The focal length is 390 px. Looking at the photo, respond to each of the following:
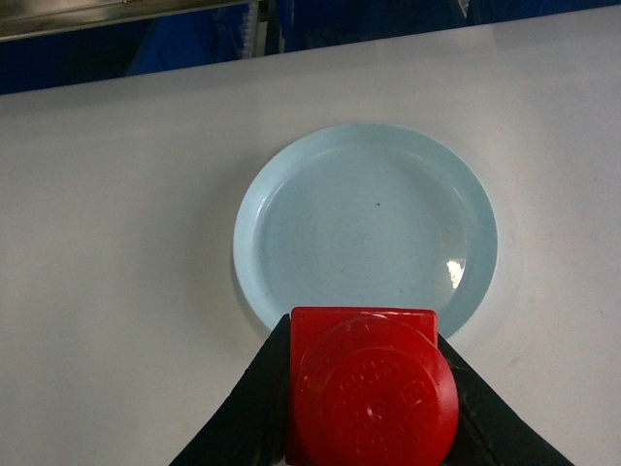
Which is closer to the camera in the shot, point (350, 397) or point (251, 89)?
point (350, 397)

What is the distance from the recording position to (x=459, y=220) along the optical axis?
28.2 cm

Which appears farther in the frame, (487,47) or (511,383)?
(487,47)

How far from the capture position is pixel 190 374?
0.264 metres

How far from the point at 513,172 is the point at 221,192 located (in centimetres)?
23.2

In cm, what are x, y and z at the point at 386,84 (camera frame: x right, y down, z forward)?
(6.3, -14.1, 34.9)

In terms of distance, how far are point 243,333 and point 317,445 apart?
0.218 meters

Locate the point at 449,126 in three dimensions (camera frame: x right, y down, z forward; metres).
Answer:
(0.111, -0.095, 0.323)

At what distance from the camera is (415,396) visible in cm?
6.2

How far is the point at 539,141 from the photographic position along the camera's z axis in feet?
1.011

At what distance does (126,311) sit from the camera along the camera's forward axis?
0.947 ft

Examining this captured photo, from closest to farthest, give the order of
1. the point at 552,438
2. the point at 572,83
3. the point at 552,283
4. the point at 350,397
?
1. the point at 350,397
2. the point at 552,438
3. the point at 552,283
4. the point at 572,83

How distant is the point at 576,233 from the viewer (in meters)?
0.273

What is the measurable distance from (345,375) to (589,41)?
1.378 ft

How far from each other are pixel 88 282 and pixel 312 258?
177 mm

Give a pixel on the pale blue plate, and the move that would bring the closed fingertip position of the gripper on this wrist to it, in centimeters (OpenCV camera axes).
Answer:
(364, 228), offset (2.7, -3.2, 18.9)

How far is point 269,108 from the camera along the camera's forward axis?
0.353 meters

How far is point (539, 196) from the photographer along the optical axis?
28.8 centimetres
